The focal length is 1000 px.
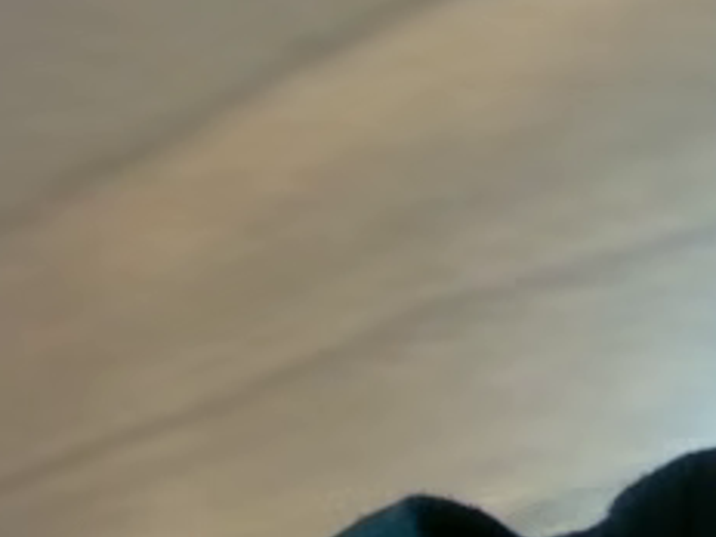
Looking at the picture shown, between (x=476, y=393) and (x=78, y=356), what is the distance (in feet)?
0.823

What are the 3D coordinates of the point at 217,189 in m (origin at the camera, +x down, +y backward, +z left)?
(-0.040, -0.551, 0.071)

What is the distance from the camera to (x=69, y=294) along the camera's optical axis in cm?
59.4

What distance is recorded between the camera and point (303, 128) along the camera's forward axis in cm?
52.9

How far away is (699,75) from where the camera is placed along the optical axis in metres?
0.409

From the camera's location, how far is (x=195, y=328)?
53.0 cm

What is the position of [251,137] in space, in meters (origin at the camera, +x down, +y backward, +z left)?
(-0.068, -0.549, 0.053)

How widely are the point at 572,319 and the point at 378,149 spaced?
0.141 m

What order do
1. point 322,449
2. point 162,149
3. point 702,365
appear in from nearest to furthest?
point 702,365
point 322,449
point 162,149

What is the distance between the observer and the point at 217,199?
0.549 meters

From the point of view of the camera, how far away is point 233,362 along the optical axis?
509mm

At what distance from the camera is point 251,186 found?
0.538 meters

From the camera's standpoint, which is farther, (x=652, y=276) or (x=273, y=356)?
(x=273, y=356)

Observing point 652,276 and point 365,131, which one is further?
point 365,131

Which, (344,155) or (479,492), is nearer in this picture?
(479,492)

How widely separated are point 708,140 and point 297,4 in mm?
213

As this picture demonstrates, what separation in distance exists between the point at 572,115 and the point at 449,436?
151mm

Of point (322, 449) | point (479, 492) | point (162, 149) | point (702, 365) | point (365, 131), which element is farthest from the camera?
point (162, 149)

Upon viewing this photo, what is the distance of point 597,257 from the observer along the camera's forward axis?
0.410 m

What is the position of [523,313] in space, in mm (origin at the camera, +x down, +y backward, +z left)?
(19, -423, -72)

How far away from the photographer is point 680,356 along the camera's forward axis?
0.377m

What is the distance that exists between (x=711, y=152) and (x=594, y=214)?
55mm

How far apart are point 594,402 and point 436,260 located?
10.4cm
